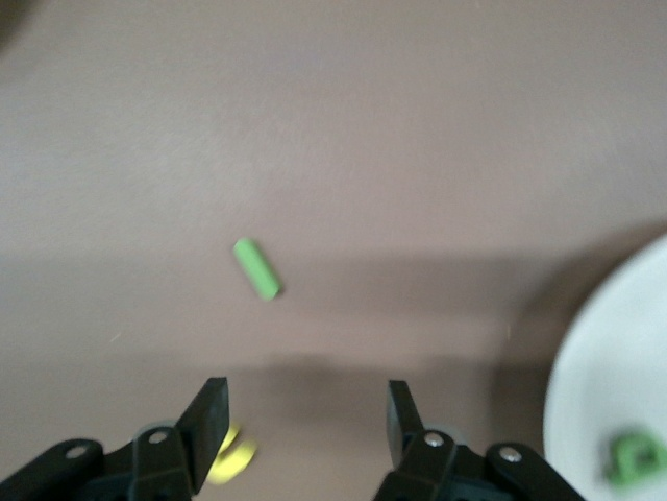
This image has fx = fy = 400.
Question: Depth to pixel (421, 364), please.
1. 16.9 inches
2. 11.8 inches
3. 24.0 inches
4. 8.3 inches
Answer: 4

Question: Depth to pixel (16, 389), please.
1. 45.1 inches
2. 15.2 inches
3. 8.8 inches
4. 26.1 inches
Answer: 3

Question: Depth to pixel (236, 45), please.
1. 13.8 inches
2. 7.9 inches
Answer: 2

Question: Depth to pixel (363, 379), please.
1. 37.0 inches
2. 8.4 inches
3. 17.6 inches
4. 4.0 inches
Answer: 2

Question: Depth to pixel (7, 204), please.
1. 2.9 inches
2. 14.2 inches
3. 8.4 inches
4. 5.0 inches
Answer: 3

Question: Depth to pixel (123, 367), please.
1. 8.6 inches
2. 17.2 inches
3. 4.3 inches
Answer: 1

